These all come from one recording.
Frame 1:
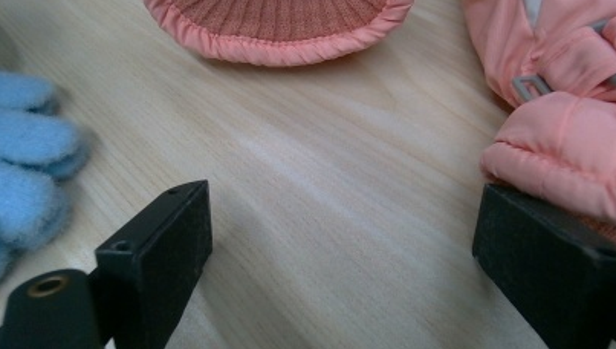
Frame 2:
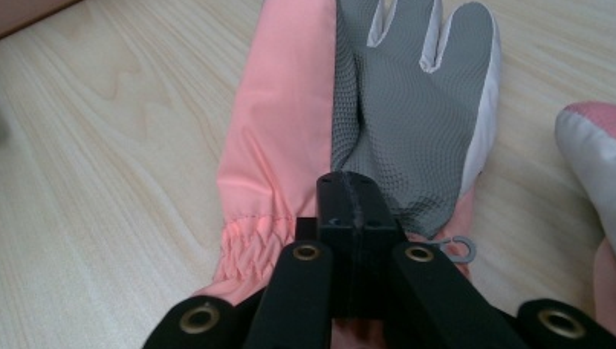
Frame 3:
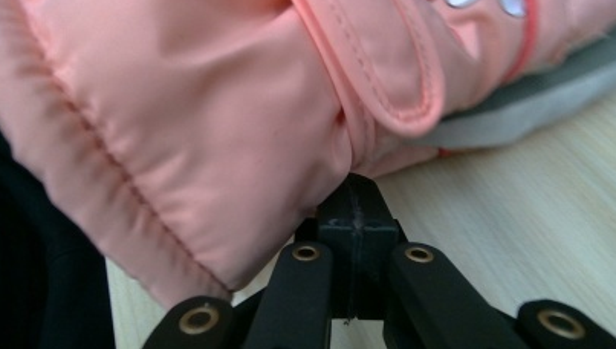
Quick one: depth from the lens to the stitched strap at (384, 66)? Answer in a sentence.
I'd estimate 7.7cm.
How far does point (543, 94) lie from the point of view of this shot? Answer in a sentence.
The depth is 12.8cm.
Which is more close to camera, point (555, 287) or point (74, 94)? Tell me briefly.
Closer: point (74, 94)
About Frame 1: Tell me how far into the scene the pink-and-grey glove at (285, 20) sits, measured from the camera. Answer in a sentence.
That's 12.2cm.
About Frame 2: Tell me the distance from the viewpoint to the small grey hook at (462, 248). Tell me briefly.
Close to 10.5cm.
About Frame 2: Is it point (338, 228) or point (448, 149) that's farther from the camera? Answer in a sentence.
The more distant is point (448, 149).
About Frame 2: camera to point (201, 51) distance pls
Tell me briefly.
About 19.9cm from the camera.
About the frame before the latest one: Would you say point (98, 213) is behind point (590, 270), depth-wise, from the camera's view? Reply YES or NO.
YES
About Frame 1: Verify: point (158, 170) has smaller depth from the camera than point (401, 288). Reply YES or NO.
NO
